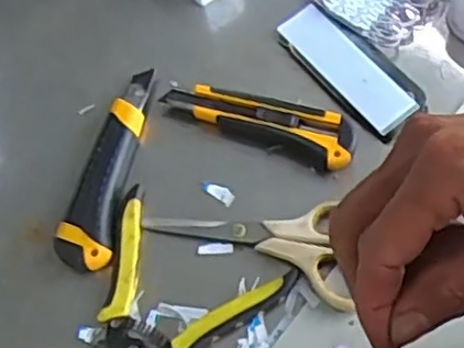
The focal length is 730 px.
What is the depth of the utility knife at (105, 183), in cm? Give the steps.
Opposite edges: (132, 75), (84, 273)
Actual span parallel to the image plane ≈ 15.6 cm
Apparent span = √((132 − 84)² + (273 − 75)²) = 204 px
Distance from the camera = focal length × actual span ÷ apparent span = 730 × 15.6 ÷ 204 = 55.8 cm
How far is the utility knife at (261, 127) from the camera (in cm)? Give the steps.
Opposite edges: (171, 85), (351, 160)
Actual span parallel to the image plane ≈ 15.4 cm
Apparent span = √((351 − 171)² + (160 − 85)²) = 195 px
Distance from the camera = focal length × actual span ÷ apparent span = 730 × 15.4 ÷ 195 = 57.7 cm
